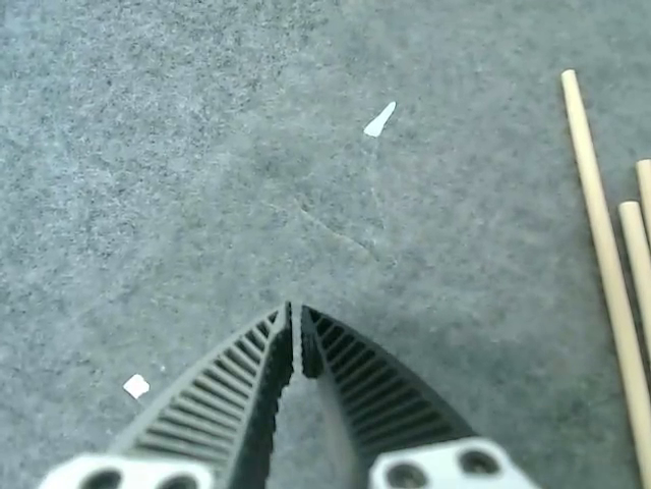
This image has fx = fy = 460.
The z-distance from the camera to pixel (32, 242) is 16.0 centimetres.
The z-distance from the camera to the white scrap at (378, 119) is 16.7 centimetres.
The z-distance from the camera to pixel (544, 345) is 14.5 centimetres.
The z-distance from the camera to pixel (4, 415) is 14.6 centimetres.
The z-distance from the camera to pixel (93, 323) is 15.2 centimetres.
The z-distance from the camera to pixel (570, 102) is 16.5 centimetres.
